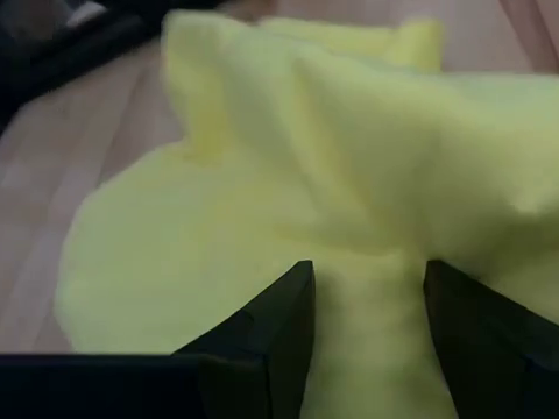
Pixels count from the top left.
how much do i slide the jaws over and up or down so they're lined up on the yellow cloth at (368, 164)
(Unit: centimeters) Use a full sentence.
=> Before approaching the yellow cloth, the arm must first move 0.2 cm to the right and 2.8 cm up.
How far does the TCP still need to travel forward to reach the level of the yellow cloth (centimeters)? Use a full sentence.
=> The approach depth from the fingertips to the yellow cloth is about 2.0 cm.
